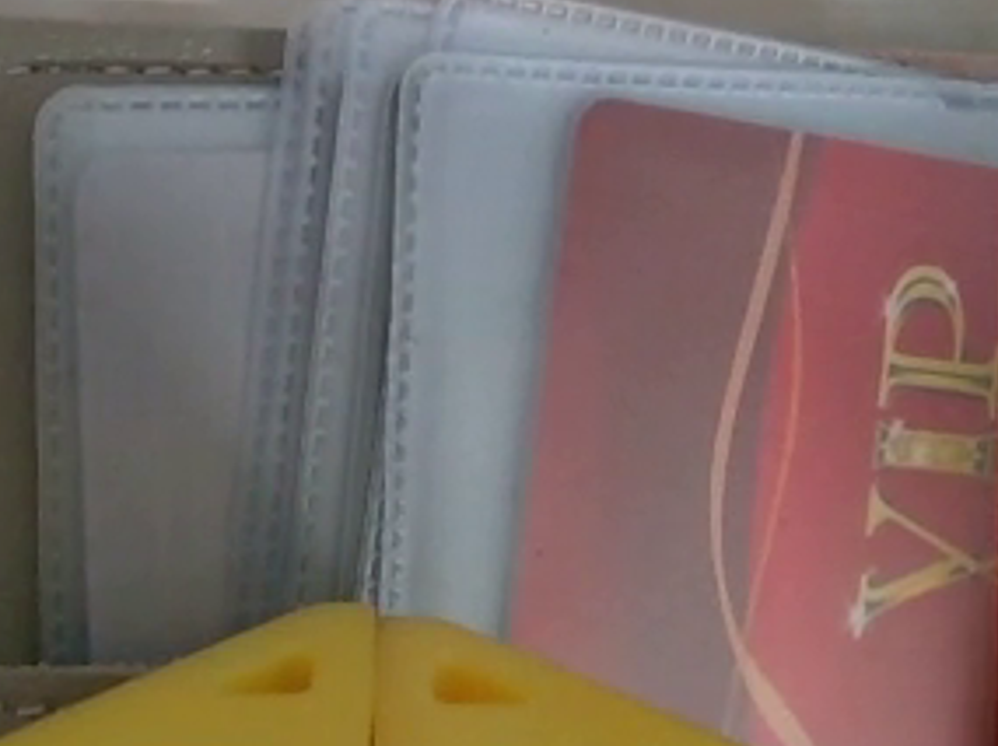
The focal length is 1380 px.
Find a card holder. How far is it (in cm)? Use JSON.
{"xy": [148, 169], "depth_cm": 9.2}
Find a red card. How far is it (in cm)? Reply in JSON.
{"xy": [831, 422], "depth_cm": 10.5}
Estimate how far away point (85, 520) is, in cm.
9.2
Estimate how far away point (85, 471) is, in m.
0.091
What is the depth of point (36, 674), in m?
0.090
